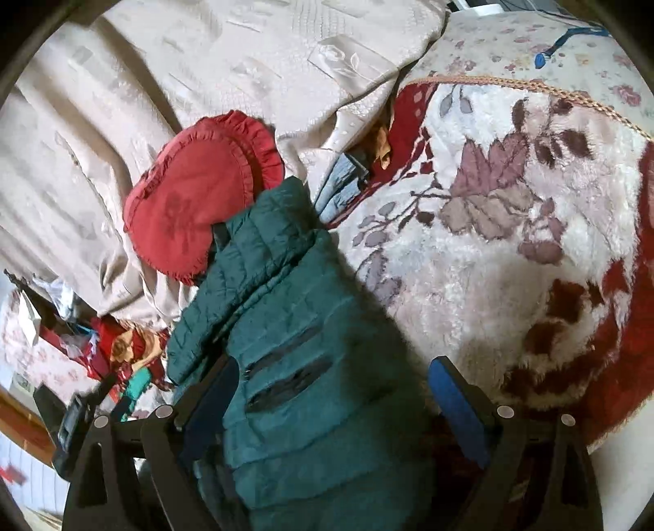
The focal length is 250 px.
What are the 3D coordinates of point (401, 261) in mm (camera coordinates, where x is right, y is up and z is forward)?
(68, 25, 229)

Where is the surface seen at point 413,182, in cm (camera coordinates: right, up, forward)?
(11.6, 14.4, 30.8)

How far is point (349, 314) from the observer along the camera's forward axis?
0.20 metres

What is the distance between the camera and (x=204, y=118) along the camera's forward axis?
398 mm

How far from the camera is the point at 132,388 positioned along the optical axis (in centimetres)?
65.8

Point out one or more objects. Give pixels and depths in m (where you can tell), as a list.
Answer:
- cushion (192, 208): 0.454 m
- beige patterned bedspread (204, 74)
- jacket (303, 368): 0.206 m

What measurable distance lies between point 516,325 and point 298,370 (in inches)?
6.87

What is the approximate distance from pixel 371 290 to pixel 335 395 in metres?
0.11

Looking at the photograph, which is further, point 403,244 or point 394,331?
point 403,244

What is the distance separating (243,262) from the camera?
0.38 metres

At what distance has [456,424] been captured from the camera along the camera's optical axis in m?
0.08

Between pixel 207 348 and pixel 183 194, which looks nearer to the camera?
pixel 207 348

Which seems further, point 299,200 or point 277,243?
point 299,200

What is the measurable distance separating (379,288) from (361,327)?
54 millimetres

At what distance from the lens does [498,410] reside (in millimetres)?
64

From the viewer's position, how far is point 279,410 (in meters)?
0.20

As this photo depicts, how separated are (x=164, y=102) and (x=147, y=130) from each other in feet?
0.29

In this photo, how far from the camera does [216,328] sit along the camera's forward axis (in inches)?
14.28
